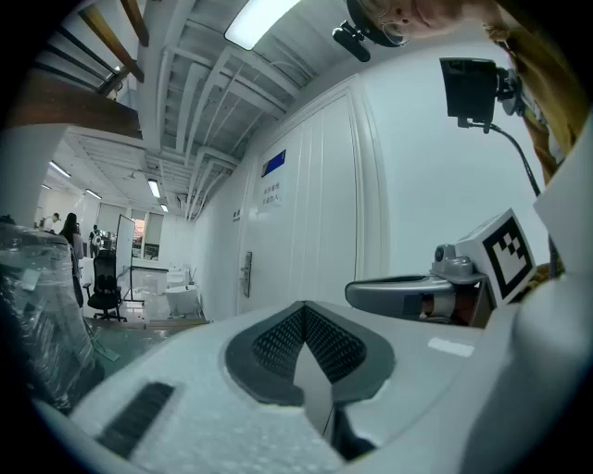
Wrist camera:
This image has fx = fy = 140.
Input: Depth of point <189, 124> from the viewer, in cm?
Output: 106.1 centimetres
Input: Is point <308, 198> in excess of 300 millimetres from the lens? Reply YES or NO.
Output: YES
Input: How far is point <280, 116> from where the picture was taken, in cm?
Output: 103.0 centimetres
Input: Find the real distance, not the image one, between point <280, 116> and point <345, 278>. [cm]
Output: 139.7 centimetres
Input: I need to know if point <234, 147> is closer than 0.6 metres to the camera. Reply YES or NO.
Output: NO
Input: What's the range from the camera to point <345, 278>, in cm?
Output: 48.1 centimetres
